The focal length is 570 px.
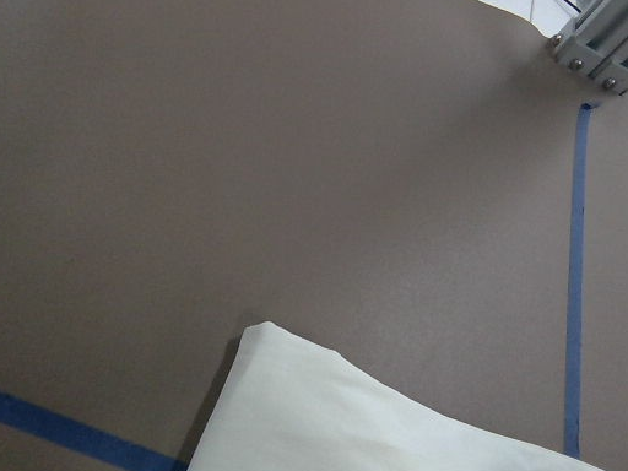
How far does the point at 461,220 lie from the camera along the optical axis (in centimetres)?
34.4

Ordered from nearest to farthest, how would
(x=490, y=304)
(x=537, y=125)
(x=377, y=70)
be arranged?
1. (x=490, y=304)
2. (x=377, y=70)
3. (x=537, y=125)

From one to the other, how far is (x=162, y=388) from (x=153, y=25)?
0.701 ft

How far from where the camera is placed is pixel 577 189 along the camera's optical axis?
0.394 meters

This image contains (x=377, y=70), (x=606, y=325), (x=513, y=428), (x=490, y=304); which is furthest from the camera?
(x=377, y=70)

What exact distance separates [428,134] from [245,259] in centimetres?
15.9

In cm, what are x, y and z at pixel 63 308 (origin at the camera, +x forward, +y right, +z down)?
(24.4, -10.7, 3.1)

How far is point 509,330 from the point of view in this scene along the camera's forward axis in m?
0.316

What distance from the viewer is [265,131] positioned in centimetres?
32.7

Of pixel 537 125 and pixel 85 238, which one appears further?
pixel 537 125

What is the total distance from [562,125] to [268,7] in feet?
0.751

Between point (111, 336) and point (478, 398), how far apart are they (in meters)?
0.181

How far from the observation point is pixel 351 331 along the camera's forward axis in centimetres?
28.3

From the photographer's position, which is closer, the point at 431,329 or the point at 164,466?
the point at 164,466

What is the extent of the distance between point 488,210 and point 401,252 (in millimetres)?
76

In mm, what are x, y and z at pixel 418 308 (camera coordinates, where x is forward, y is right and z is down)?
(303, 56, 39)

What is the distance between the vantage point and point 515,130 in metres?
0.402

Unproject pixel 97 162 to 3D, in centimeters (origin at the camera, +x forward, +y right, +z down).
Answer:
(28.3, -10.6, -3.6)

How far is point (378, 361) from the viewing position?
0.280 metres

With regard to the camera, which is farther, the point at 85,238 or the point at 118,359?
the point at 85,238

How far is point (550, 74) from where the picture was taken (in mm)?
447

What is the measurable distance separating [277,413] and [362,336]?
5.9cm

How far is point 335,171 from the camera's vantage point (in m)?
0.330
